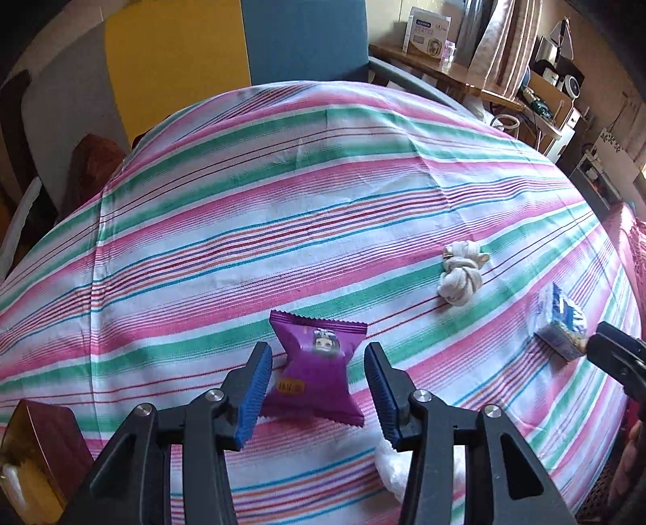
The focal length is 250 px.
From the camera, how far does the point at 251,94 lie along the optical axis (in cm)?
22.1

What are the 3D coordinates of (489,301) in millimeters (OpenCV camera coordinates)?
(147, 17, 175)

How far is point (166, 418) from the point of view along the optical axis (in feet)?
0.203

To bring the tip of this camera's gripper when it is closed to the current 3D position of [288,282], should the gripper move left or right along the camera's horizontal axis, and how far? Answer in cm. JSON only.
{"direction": "left", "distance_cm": 2.0}

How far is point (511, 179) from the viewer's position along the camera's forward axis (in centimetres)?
26.2

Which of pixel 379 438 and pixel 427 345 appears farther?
pixel 427 345

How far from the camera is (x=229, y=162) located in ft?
0.663

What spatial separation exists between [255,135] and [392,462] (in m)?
0.272

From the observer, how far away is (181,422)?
6.2 cm

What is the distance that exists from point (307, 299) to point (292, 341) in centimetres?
4.4

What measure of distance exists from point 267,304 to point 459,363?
0.472 feet

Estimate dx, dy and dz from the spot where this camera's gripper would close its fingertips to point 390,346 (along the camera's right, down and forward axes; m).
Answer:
(0.049, 0.009, 0.026)

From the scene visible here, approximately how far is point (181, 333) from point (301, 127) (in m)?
0.207

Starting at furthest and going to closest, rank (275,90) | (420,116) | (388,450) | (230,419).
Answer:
1. (420,116)
2. (275,90)
3. (388,450)
4. (230,419)

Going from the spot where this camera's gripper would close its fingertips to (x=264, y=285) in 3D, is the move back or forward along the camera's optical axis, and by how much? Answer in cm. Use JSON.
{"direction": "forward", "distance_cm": 4.0}

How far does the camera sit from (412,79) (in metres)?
0.470

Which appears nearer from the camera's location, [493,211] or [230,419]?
[230,419]

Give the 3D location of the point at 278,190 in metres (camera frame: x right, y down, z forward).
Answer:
(-0.034, -0.080, 0.204)

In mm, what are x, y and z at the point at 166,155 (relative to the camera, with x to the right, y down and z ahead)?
(-152, -127, 192)

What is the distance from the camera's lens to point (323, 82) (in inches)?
8.57

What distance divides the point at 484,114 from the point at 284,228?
997 millimetres

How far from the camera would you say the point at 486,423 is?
0.178 ft

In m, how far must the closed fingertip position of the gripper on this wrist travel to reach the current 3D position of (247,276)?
0.076

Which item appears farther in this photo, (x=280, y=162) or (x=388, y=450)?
(x=280, y=162)

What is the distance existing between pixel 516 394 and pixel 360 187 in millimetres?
227

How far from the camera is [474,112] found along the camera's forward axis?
63.2cm

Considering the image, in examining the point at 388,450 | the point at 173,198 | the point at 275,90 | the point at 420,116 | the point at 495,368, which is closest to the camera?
the point at 388,450
